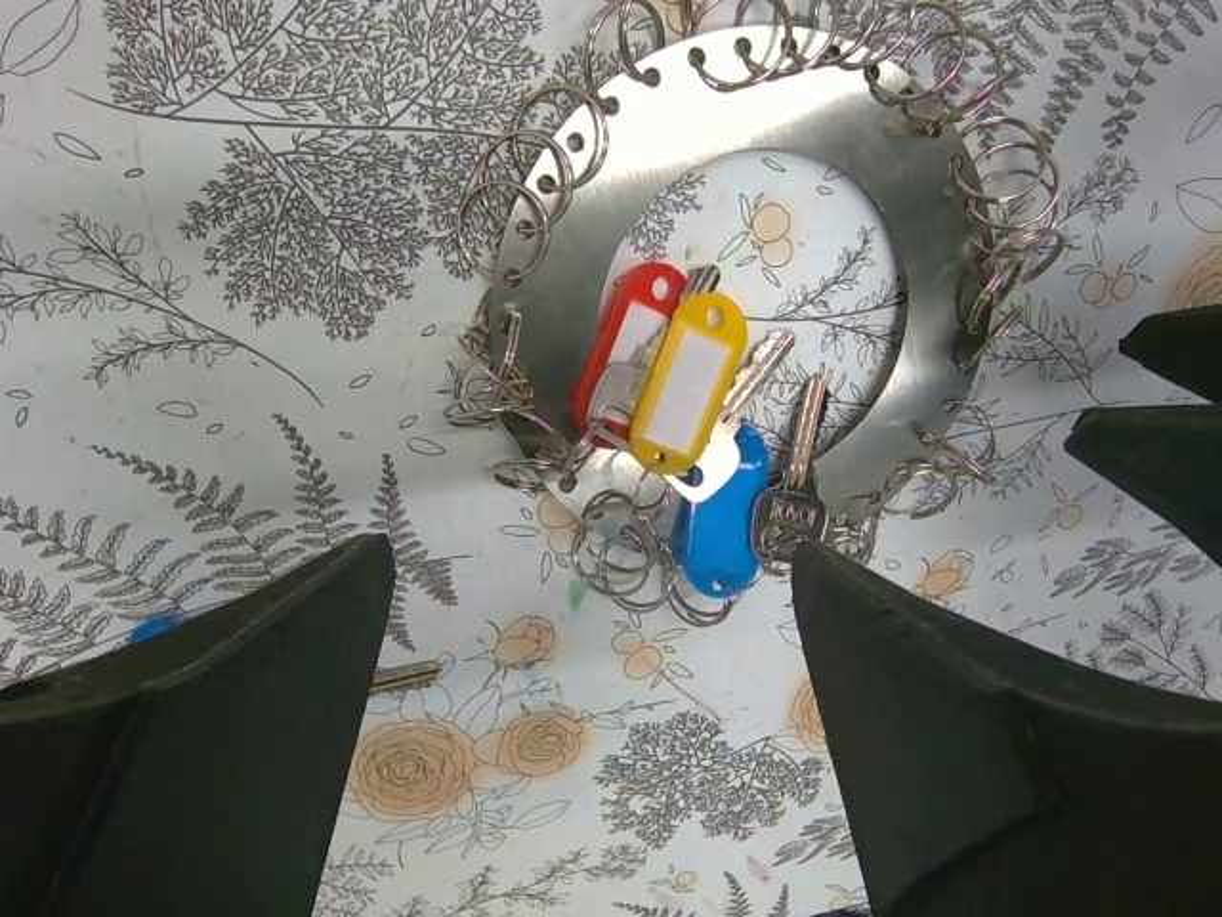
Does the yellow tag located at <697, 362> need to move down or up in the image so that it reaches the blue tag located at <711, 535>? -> Down
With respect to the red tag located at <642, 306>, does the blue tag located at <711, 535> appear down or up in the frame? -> Down
